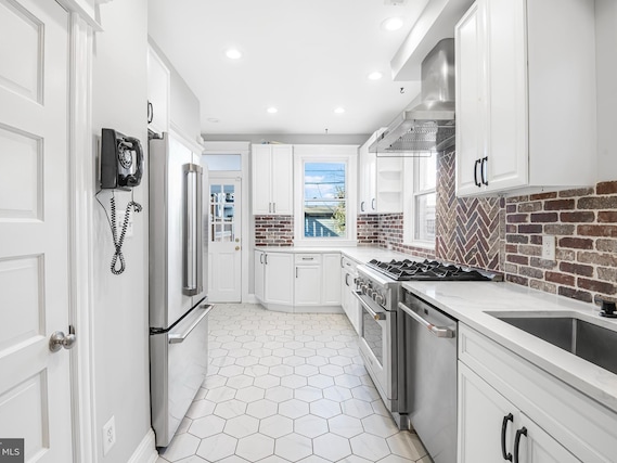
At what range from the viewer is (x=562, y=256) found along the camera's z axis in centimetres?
155

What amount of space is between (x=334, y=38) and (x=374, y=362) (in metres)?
2.41

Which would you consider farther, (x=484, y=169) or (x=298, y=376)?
(x=298, y=376)

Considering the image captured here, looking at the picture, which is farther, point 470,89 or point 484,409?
point 470,89

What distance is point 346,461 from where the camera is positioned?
166 centimetres

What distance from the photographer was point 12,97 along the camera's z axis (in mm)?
834

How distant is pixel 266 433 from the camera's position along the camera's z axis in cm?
186

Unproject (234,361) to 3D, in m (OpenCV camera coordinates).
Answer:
(-0.68, 1.19, 2.81)

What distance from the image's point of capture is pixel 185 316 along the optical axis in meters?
1.98

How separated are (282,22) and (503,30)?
1402 millimetres

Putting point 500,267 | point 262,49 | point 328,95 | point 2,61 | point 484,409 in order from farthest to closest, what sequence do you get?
point 328,95, point 262,49, point 500,267, point 484,409, point 2,61

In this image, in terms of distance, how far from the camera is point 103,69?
1249mm

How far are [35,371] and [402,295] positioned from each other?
172 cm

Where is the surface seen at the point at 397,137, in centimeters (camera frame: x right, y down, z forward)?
(65, -70, 232)

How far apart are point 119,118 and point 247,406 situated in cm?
193

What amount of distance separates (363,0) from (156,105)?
1562mm

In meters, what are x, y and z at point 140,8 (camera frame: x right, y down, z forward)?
(-0.87, -1.15, 1.56)

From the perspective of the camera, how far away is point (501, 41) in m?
1.44

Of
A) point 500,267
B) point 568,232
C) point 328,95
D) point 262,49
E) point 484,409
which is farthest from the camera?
point 328,95

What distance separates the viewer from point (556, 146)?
1.35 metres

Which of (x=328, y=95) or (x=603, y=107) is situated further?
(x=328, y=95)

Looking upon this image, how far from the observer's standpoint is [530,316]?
129 cm

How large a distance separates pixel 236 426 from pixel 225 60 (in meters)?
2.80
